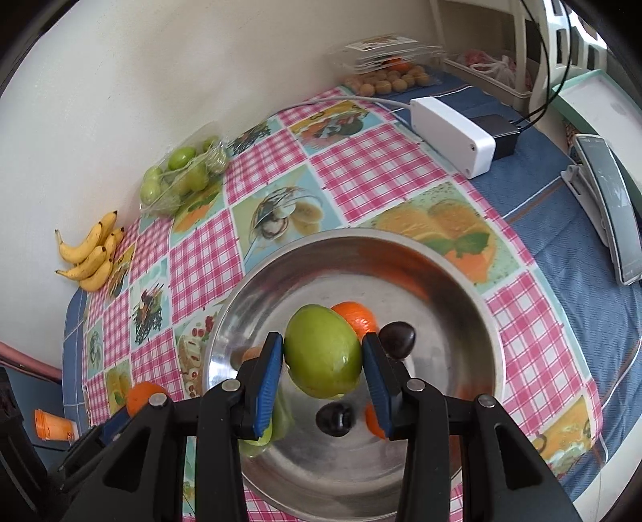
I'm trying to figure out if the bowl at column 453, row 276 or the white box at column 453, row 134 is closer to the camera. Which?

It looks like the bowl is nearer.

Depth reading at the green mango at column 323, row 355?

Roughly 104 mm from the viewpoint.

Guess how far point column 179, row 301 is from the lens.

I'd say 278 mm.

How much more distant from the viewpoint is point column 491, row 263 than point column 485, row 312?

It's 38 mm farther away.

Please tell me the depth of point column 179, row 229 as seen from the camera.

The camera is 332 mm from point column 179, row 229.

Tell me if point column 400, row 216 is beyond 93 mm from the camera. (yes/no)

Yes

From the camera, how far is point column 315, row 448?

163 mm, roughly.

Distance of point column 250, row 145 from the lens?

I'd say 365 mm.

